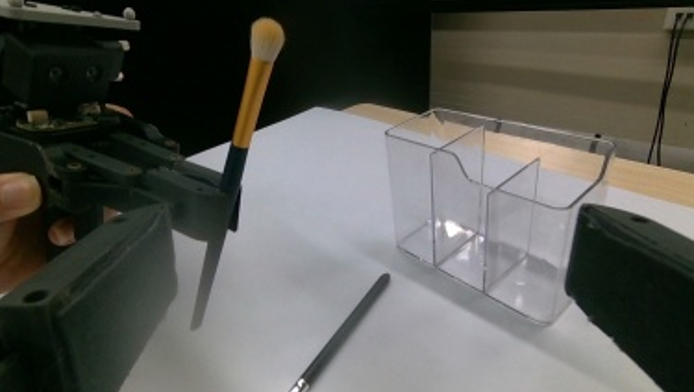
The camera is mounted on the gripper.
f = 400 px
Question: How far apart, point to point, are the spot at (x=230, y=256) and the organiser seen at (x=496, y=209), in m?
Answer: 0.225 m

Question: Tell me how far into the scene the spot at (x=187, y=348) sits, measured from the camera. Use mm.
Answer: 266 mm

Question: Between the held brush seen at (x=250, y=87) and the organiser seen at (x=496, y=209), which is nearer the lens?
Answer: the held brush

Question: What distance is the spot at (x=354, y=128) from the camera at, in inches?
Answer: 22.4 in

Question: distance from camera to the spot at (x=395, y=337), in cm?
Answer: 25.4 cm

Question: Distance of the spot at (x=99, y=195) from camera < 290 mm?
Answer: yep

